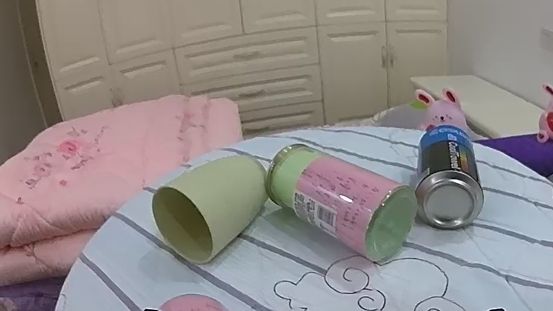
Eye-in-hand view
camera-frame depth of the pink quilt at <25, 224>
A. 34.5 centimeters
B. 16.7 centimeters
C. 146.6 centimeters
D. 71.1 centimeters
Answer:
D. 71.1 centimeters
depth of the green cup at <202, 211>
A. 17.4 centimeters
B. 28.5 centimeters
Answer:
B. 28.5 centimeters
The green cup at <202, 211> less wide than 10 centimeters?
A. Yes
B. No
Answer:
A. Yes
